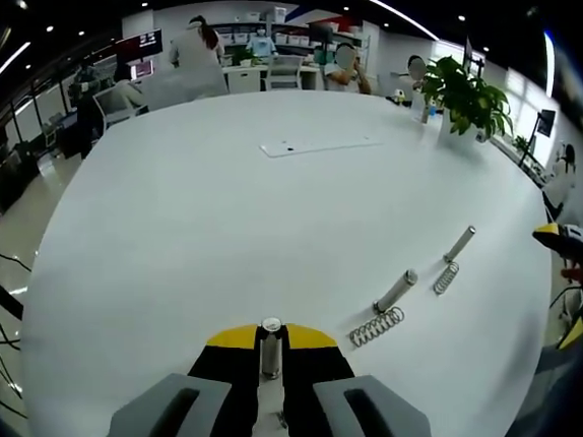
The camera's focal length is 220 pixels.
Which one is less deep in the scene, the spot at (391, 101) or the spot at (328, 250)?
the spot at (328, 250)
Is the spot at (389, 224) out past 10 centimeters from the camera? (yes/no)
yes
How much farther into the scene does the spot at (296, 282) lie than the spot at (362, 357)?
5.0 centimeters
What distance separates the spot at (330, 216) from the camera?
26.1 centimeters
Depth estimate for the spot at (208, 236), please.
22.3 centimeters
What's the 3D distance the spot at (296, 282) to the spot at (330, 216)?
10.1 centimeters
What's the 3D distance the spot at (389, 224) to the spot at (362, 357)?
17.2 centimeters
